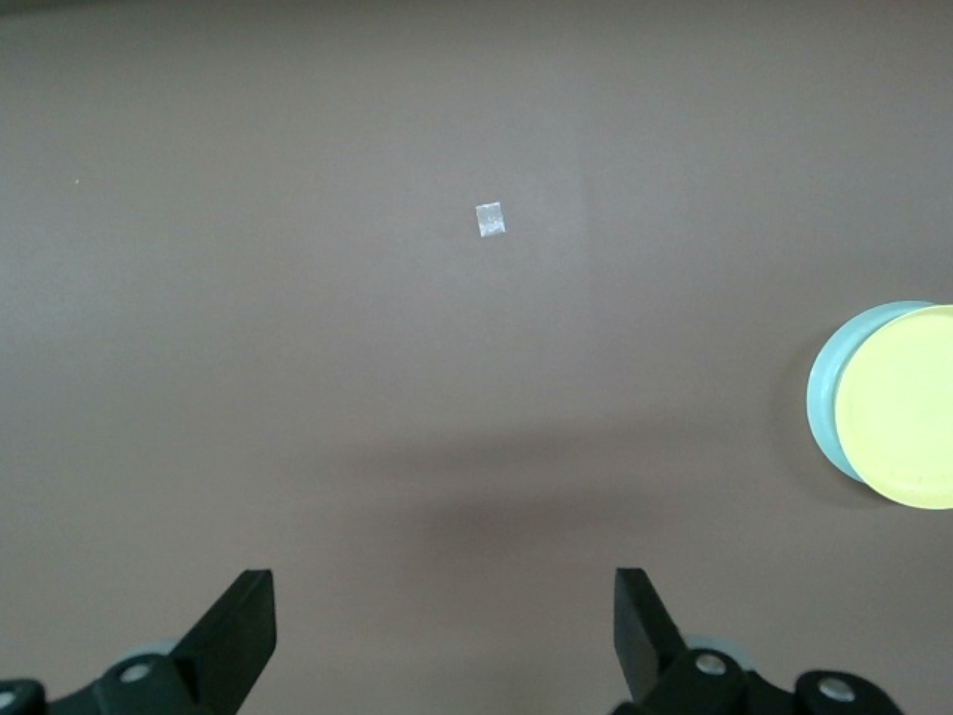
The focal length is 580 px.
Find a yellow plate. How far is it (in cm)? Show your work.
Location: (895, 391)
Opposite edges: (894, 321), (894, 499)
Size in pixels = 499 - 321 = 178 px
Real size ~ 15.6 cm
Depth = focal length * real size / size in pixels = 580 * 15.6 / 178 = 50.8 cm
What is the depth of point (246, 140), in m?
0.558
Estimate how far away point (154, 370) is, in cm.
59.6
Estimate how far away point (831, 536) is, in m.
0.567
